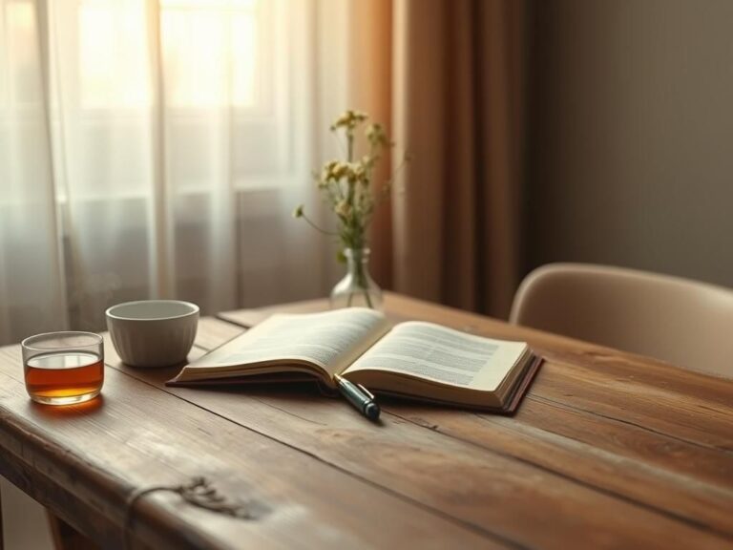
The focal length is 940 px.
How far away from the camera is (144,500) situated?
87 centimetres

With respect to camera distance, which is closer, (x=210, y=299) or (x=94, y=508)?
(x=94, y=508)

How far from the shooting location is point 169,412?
3.65ft

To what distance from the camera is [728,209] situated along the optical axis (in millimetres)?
2330

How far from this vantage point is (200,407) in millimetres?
1134

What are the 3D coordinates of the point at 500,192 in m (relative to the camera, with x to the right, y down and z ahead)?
(0.37, -0.23, 2.58)

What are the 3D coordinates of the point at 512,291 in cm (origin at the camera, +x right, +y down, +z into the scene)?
(42, 5, 268)

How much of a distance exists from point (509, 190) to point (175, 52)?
1.00 metres

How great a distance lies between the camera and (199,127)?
2.18 meters

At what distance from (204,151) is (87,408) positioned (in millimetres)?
1162

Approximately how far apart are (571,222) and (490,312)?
359 millimetres

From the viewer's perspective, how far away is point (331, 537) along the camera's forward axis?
0.79 metres

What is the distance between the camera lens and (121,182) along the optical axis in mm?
2068

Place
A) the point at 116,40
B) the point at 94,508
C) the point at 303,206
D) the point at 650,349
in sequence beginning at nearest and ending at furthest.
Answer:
the point at 94,508 < the point at 650,349 < the point at 116,40 < the point at 303,206

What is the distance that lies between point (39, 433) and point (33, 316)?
3.18ft

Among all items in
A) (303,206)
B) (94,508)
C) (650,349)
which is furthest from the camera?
(303,206)

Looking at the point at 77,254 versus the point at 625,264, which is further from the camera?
the point at 625,264

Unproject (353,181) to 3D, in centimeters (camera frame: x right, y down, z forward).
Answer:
(-2, -15, 153)

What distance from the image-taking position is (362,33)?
7.83 feet

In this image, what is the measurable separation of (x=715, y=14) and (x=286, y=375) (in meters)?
1.63

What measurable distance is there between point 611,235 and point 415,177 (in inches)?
23.2

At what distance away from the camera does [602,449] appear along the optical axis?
1.01 m

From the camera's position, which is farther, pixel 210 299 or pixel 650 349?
pixel 210 299
